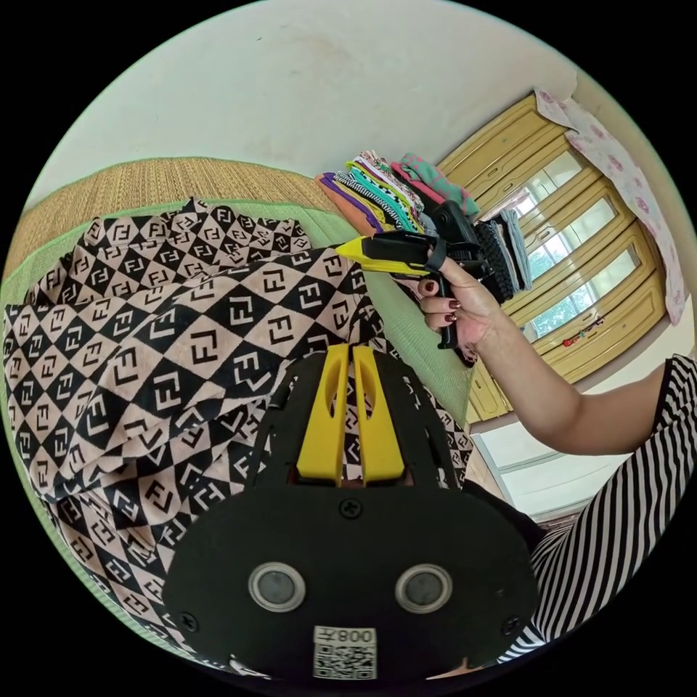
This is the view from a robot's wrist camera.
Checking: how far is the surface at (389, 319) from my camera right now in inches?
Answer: 17.4 inches.
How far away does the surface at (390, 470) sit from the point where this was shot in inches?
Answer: 2.5 inches.
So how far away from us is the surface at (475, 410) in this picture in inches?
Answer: 61.8 inches.
